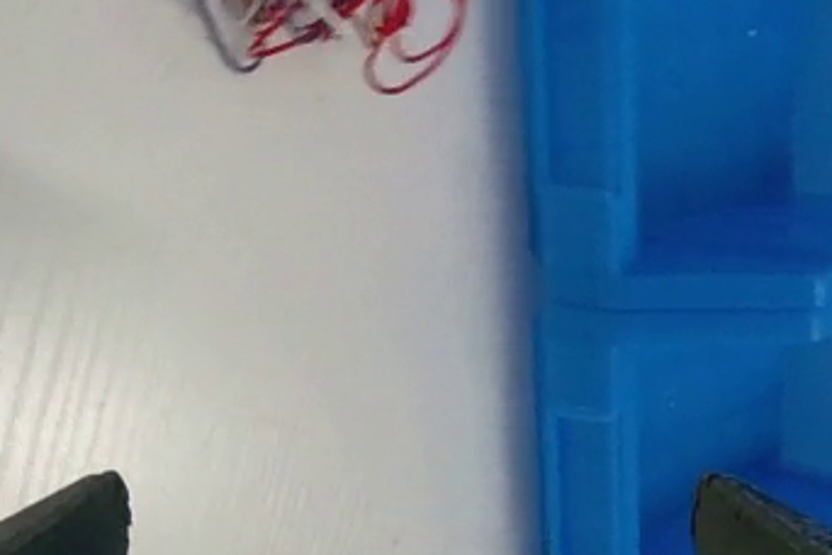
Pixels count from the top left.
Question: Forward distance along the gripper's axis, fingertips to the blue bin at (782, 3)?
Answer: 0.355 m.

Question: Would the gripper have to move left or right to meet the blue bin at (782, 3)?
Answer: Right.

